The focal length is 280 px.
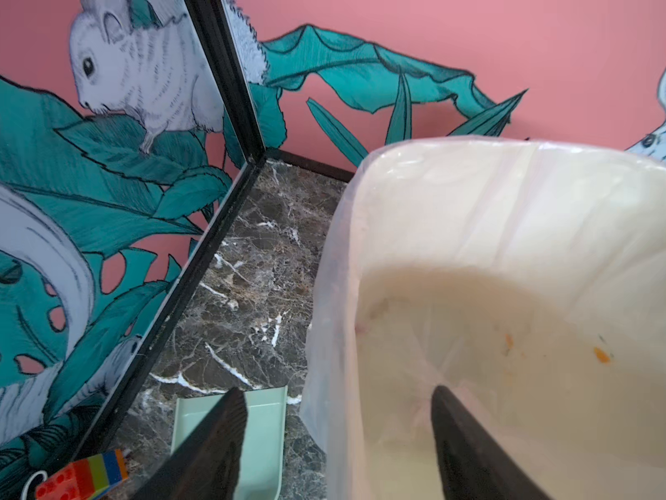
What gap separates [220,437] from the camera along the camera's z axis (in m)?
0.079

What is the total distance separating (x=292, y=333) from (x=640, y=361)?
32.9 centimetres

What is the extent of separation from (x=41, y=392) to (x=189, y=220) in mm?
247

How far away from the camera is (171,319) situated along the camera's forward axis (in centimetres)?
40.3

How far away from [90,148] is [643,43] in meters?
0.517

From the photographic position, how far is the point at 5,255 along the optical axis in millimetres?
234

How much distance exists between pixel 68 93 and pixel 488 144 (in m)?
0.339

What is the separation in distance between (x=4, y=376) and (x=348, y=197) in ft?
1.171

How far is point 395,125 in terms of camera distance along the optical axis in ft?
1.292

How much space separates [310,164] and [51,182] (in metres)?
0.351

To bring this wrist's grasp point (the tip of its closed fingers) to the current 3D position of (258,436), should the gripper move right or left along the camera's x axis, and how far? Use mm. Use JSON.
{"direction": "left", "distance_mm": 88}

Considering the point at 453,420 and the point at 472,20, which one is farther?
the point at 472,20

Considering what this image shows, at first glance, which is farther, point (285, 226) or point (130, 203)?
point (285, 226)

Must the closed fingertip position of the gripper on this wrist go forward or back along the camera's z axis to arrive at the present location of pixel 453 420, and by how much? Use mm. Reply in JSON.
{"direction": "back", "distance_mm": 18}

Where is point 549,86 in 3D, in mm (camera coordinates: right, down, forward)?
(231, -163, 290)

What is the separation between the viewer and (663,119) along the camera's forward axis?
0.280 metres

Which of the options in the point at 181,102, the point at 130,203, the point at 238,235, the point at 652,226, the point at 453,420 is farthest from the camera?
the point at 238,235

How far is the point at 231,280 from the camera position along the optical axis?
41.2cm

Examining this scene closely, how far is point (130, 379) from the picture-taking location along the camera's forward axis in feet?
1.325

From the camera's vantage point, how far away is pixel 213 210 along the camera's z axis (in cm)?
50.1

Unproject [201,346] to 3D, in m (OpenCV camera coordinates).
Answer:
(-0.174, 0.119, 0.377)

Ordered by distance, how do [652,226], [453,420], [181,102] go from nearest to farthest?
1. [453,420]
2. [652,226]
3. [181,102]

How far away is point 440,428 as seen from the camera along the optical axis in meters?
0.089

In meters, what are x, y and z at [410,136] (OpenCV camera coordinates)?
(0.113, -0.155, 0.401)

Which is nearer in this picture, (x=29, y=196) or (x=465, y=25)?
(x=29, y=196)

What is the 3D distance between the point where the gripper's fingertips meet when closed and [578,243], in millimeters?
224

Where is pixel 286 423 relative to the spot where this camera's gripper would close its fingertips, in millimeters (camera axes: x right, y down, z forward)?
(-56, 145, 247)
